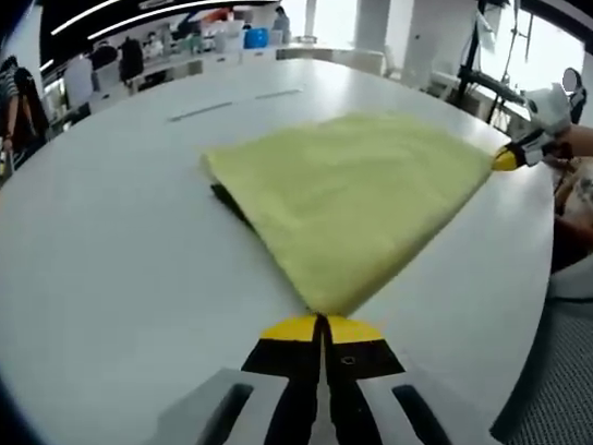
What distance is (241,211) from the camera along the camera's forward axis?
19.5cm

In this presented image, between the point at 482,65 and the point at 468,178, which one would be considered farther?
the point at 482,65

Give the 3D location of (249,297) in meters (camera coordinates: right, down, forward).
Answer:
(-0.031, 0.048, 0.143)

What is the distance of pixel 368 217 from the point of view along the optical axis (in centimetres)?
18.5

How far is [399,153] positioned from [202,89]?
550 millimetres

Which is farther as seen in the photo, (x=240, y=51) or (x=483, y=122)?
(x=240, y=51)

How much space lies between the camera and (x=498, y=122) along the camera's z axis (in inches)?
56.17

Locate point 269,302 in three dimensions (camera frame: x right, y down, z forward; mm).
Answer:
(-18, 50, 140)

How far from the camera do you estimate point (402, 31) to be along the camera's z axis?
2.660 m

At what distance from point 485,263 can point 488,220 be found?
0.219ft

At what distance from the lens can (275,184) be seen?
0.711 ft

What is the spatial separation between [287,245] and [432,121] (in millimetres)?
419

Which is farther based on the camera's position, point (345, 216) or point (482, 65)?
point (482, 65)

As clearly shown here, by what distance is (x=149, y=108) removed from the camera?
0.467 metres

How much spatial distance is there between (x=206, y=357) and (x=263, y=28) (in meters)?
2.763

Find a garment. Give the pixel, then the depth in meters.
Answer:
[347, 196], 0.203 meters

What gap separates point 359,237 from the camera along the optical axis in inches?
6.69

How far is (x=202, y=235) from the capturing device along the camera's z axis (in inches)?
7.07
